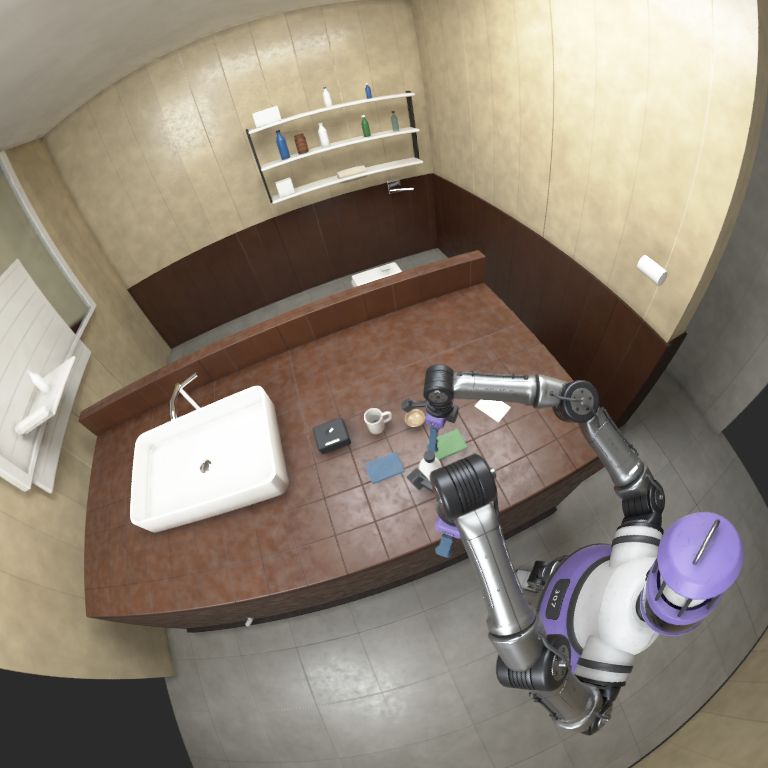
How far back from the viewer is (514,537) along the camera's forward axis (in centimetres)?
171.0

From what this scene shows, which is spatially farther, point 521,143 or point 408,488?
point 521,143

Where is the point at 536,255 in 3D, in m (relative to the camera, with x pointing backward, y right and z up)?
(-2.029, 1.072, 0.904)

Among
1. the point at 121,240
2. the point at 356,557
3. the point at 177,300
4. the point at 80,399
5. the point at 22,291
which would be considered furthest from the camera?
the point at 177,300

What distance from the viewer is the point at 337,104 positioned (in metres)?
1.971

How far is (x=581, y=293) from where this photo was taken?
1746 mm

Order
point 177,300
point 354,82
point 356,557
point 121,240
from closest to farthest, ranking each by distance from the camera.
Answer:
point 356,557
point 354,82
point 121,240
point 177,300

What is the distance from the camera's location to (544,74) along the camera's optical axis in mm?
1082

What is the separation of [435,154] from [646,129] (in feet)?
7.618

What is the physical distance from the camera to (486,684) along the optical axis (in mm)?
1201

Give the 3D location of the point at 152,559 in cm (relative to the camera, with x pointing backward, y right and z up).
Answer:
(-104.5, -100.9, -76.5)

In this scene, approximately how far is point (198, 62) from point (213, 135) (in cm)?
72.5

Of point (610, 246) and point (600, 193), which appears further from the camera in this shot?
point (610, 246)

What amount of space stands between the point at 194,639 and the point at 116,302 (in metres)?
2.975

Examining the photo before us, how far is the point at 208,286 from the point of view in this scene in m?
3.029

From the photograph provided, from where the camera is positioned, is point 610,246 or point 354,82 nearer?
point 610,246

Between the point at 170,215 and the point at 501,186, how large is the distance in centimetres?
287.3

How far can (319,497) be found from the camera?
1.160 metres

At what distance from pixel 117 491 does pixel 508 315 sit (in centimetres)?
225.7

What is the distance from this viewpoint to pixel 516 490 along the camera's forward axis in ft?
3.473

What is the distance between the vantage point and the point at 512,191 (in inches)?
77.22

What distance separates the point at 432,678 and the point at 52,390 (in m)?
2.599

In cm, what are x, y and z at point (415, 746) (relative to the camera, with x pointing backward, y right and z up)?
(-100.6, 17.2, -198.5)
